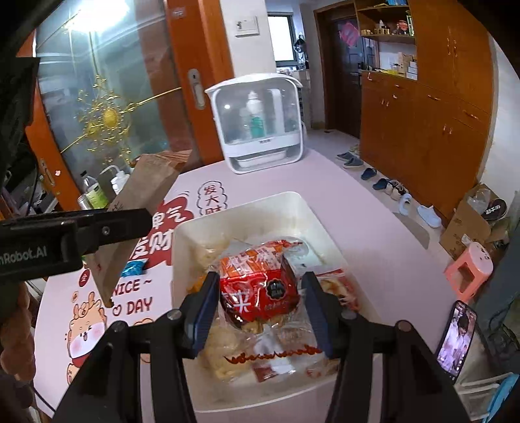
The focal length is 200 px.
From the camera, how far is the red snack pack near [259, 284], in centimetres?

10 cm

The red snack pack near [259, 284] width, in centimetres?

4 cm

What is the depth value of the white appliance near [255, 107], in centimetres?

52 cm

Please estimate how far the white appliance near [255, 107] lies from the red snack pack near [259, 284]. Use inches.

22 in

